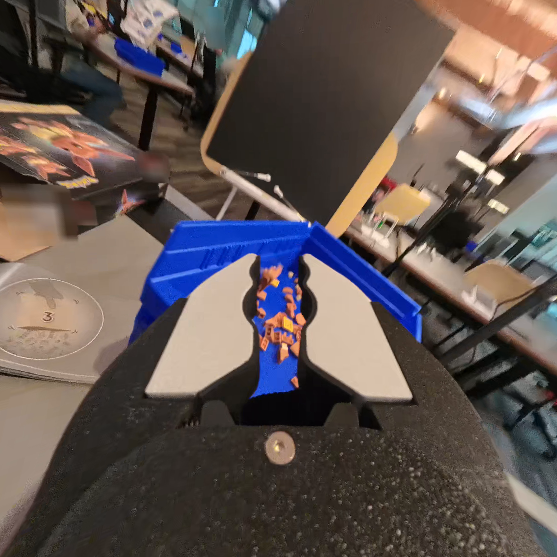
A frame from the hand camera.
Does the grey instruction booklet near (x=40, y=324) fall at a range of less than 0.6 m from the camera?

Yes

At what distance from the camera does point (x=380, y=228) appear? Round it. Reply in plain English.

It's 2.0 m away.

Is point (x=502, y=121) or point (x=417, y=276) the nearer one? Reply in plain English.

Point (x=417, y=276) is nearer the lens.

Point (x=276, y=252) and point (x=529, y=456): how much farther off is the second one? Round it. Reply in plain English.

by 1.6 m

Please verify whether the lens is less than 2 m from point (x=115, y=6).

No

